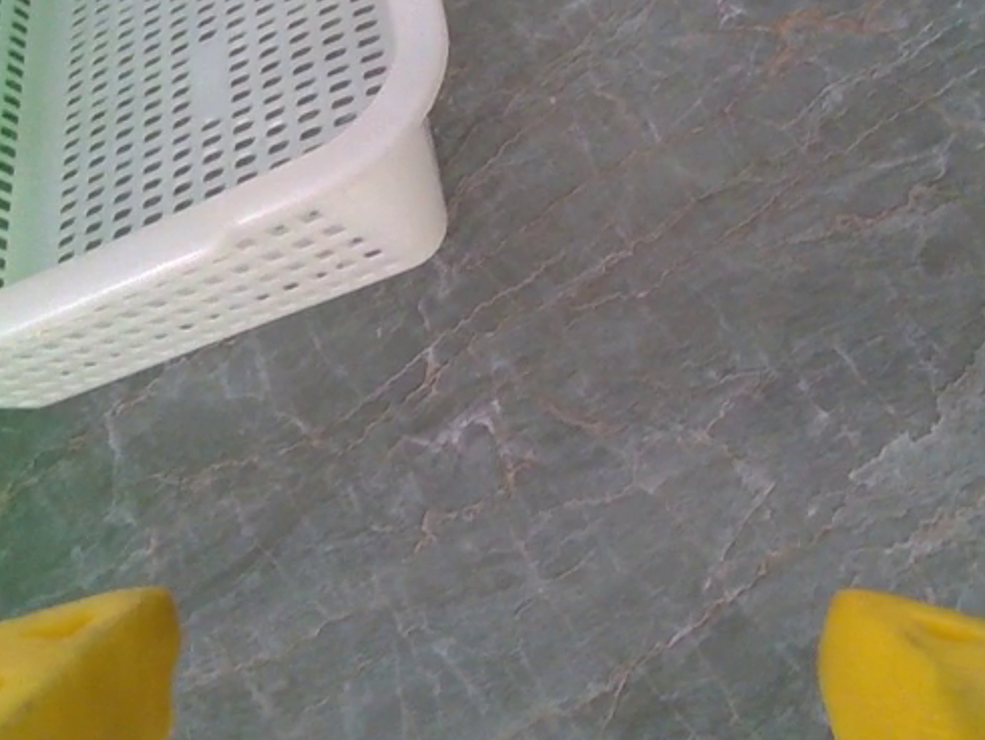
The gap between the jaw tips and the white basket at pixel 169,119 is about 33.2 cm.
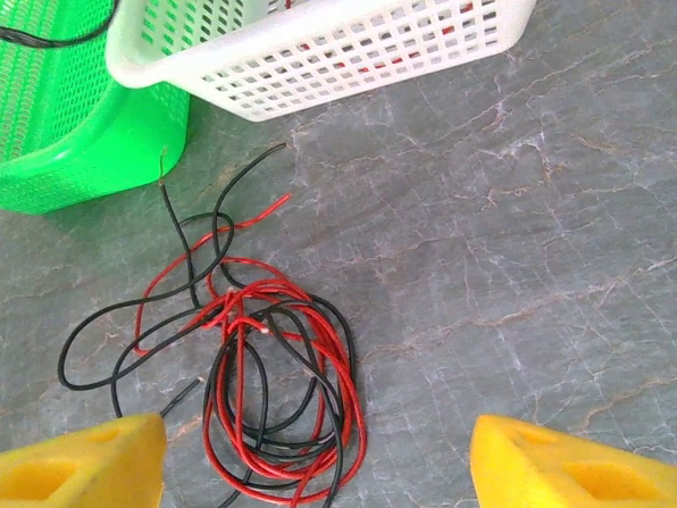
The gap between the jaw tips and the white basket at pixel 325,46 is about 20.8 cm.
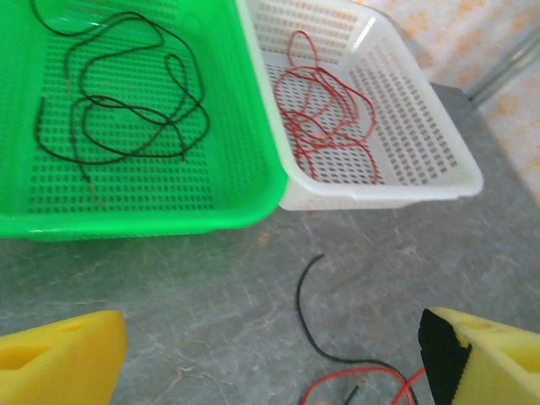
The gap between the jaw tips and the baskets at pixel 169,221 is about 15.6 cm.
